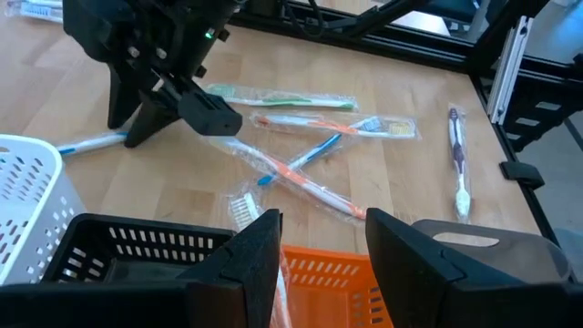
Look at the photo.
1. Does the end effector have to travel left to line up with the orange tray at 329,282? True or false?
False.
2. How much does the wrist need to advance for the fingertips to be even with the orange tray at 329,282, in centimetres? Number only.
10.0
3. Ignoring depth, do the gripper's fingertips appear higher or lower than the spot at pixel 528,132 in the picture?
Lower.
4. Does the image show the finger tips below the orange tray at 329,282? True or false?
False.
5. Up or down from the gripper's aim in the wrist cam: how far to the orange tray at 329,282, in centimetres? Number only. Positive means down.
11.8
